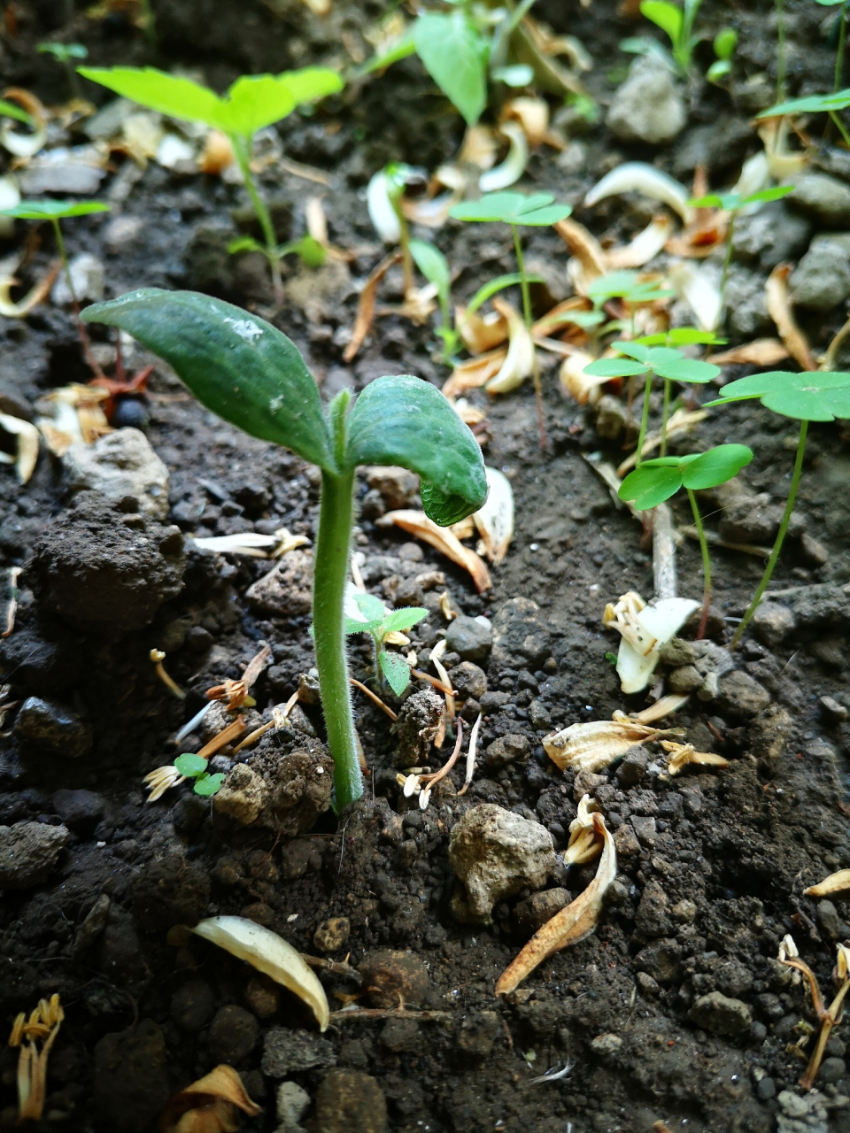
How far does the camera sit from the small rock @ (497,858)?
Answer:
Around 13.1 centimeters.
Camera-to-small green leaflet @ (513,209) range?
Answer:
Around 18.1 centimeters.
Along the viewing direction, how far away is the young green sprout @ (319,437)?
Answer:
Around 11.3 centimeters.
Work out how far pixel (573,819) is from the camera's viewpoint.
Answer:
Around 14.0 centimeters.
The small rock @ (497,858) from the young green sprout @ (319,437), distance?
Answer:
Around 6.3 centimeters.
